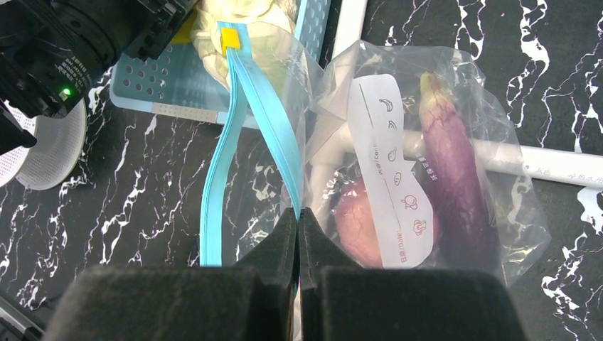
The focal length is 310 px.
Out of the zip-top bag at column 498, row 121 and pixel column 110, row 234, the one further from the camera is pixel column 110, row 234.
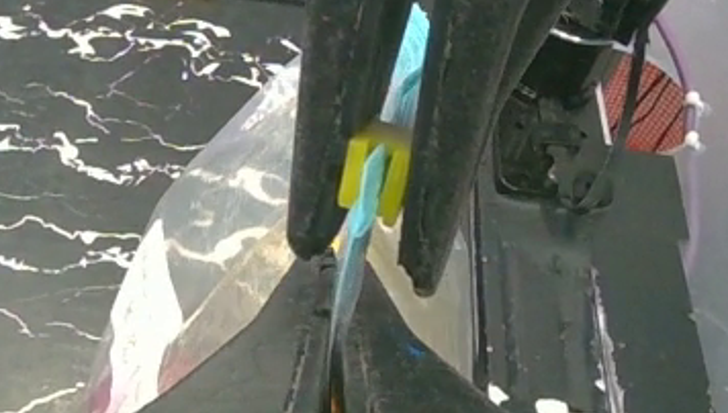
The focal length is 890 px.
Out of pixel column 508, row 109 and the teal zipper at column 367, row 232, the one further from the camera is pixel column 508, row 109.
